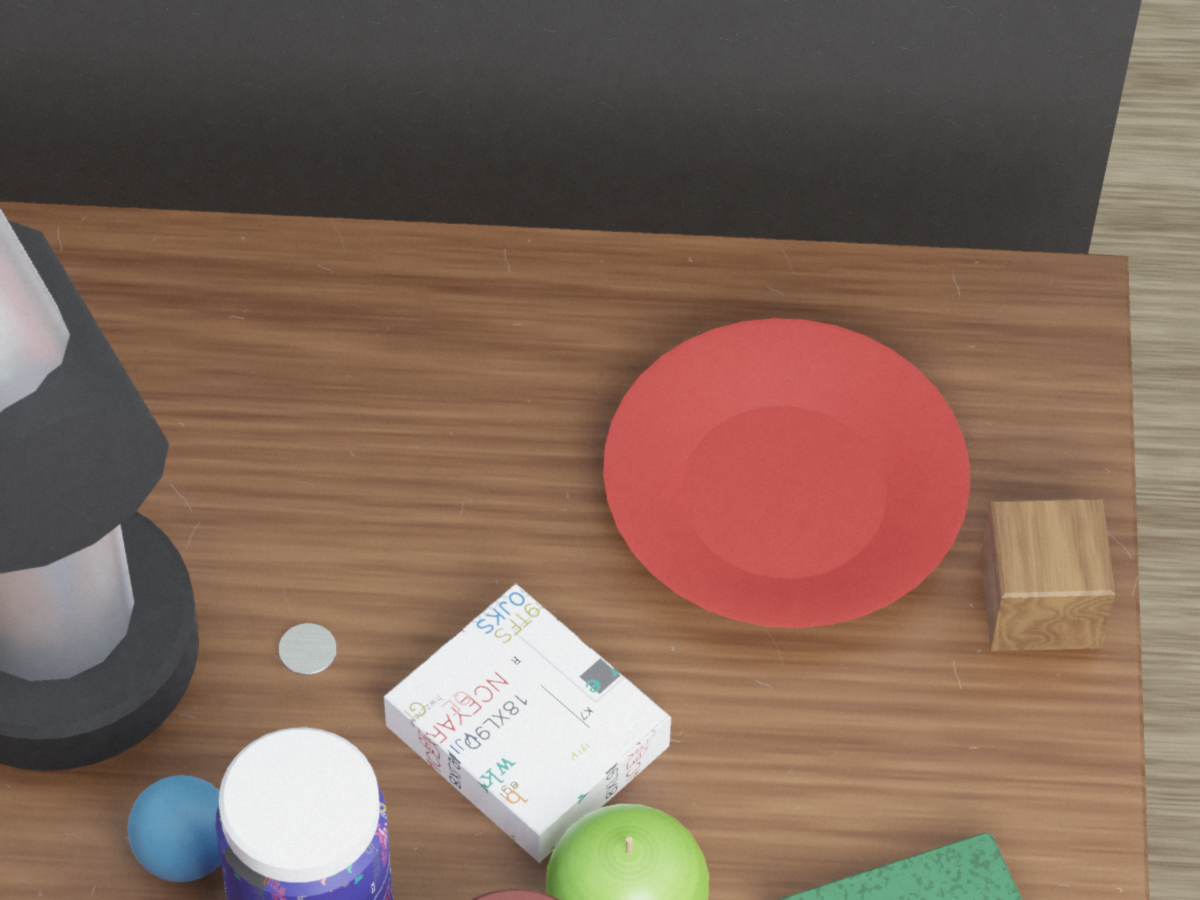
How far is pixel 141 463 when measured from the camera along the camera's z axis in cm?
140.5

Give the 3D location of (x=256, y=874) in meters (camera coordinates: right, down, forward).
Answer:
(-0.128, 0.159, 1.399)

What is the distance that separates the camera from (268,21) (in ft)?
5.973

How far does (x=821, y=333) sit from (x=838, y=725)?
0.186m

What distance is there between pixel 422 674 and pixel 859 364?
248 mm

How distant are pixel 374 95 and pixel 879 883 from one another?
56.0cm

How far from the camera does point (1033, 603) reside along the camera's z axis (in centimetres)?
154.7

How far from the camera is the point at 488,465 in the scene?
1628 millimetres

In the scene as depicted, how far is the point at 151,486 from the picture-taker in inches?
55.92

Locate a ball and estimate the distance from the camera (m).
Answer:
[176,828], 1.485 m

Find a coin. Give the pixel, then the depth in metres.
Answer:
(307,649), 1.575 metres

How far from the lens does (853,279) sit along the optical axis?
1685 millimetres

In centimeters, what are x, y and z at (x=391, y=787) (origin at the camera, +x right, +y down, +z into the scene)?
(-8.6, 13.9, 154.2)

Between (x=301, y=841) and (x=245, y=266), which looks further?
(x=245, y=266)

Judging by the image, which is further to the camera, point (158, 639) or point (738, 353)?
point (738, 353)

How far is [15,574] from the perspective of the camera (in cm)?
145.7

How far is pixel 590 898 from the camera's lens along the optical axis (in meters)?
1.458

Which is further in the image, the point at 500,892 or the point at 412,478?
the point at 412,478

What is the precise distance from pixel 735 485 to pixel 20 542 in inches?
13.83
